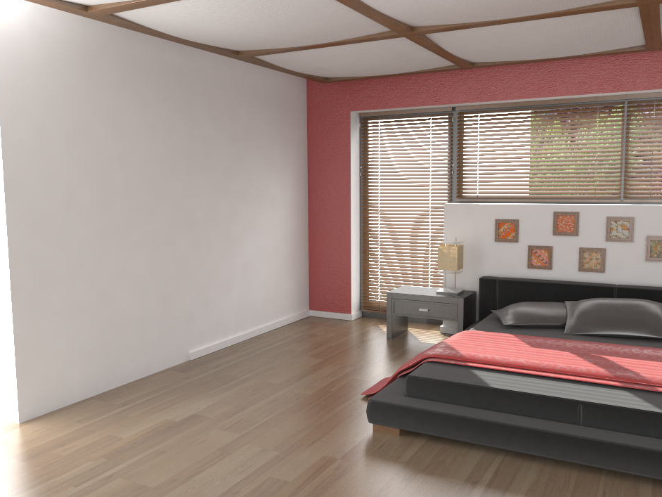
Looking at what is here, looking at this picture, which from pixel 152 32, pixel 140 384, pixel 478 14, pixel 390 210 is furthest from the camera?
pixel 390 210

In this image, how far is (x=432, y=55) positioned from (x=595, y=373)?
265 centimetres

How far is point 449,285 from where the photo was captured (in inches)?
227

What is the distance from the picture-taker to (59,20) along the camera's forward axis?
3784mm

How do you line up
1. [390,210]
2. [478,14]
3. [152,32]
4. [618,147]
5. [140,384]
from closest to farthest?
1. [478,14]
2. [152,32]
3. [140,384]
4. [618,147]
5. [390,210]

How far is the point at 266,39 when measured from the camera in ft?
13.2

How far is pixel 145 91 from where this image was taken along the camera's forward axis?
4.43 meters

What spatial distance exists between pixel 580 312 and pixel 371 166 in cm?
261

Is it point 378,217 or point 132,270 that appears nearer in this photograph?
point 132,270

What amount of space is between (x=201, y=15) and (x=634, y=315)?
136 inches

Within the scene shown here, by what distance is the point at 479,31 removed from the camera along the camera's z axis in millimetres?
4048

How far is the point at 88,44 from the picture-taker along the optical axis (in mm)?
3982

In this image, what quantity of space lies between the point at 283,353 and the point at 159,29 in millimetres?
2650

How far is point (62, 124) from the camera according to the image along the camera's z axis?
3.83m

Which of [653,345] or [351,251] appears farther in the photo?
[351,251]

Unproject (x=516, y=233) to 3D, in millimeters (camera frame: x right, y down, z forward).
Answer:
(1603, -128, 5419)

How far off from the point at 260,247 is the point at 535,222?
8.04ft

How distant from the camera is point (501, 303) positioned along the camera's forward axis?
5.36 m

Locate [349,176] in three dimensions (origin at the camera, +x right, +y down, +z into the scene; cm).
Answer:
(19, -72, 625)

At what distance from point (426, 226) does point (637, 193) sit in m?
1.86

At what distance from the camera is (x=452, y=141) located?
5930 millimetres

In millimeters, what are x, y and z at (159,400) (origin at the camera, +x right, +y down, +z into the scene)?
(-1120, 989, 4042)

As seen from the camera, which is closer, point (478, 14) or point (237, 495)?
point (237, 495)
